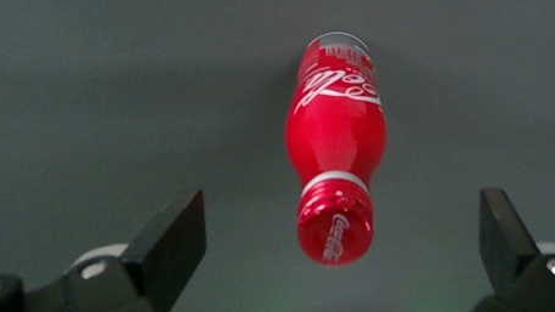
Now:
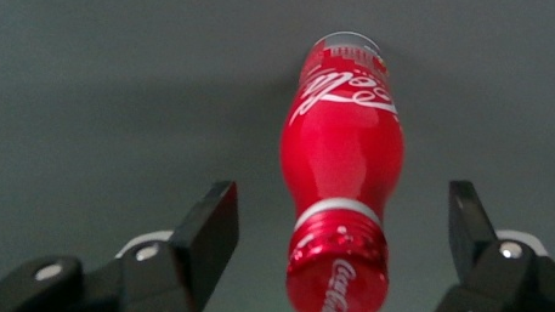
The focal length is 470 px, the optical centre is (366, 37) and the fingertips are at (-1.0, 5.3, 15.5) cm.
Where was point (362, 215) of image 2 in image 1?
[354, 183]
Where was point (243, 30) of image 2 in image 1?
[247, 29]
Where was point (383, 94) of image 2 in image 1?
[370, 89]
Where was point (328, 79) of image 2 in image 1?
[325, 76]
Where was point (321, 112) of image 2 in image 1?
[319, 104]
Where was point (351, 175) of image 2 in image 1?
[345, 153]
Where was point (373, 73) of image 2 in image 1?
[362, 70]
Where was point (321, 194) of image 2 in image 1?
[321, 168]
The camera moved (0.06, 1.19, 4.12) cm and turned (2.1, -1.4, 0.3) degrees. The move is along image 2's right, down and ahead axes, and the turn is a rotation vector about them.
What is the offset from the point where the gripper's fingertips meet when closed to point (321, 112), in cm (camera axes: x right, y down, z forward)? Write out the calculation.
Match in image 1: (319, 104)
Lens distortion: small
Corrected for the turn = (319, 104) rotated by (-2.1, 1.4, -0.3) degrees = (331, 122)
Shift in x = 331 - 321 = 10 px
Pixels from centre = 331 - 366 = -35 px
Depth = (focal length * move right - pixels from centre * move ahead) / shift = (470 * 0.06 - (-35) * 4.12) / 10 = (28.2 - (-144.2)) / 10 = 172.4 / 10 = 17.2 cm
Right of the camera = (x - centre x) * depth / focal length = (321 - 366) * 17.2 / 470 = -1.6 cm
Down from the camera = (y - centre y) * depth / focal length = (112 - 37) * 17.2 / 470 = 2.7 cm
Offset = (right, down, depth) - fingertips = (-1.6, 2.7, 17.2) - (-1.0, 5.3, 15.5) = (-0.6, -2.6, 1.7) cm
Is that point where the fingertips would close? no
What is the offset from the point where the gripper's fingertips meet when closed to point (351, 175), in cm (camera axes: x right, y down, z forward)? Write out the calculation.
Match in image 1: (345, 153)
Lens distortion: small
Corrected for the turn = (345, 153) rotated by (-2.1, 1.4, -0.3) degrees = (357, 171)
Shift in x = 357 - 351 = 6 px, too small to triangulate
Estimated depth ≈ 15.4 cm
Right of the camera = (x - centre x) * depth / focal length = (351 - 366) * 15.4 / 470 = -0.5 cm
Down from the camera = (y - centre y) * depth / focal length = (175 - 37) * 15.4 / 470 = 4.5 cm
Offset = (right, down, depth) - fingertips = (-0.5, 4.5, 15.4) - (-1.0, 5.3, 15.5) = (0.5, -0.8, -0.1) cm
Is that point where the fingertips would close? yes
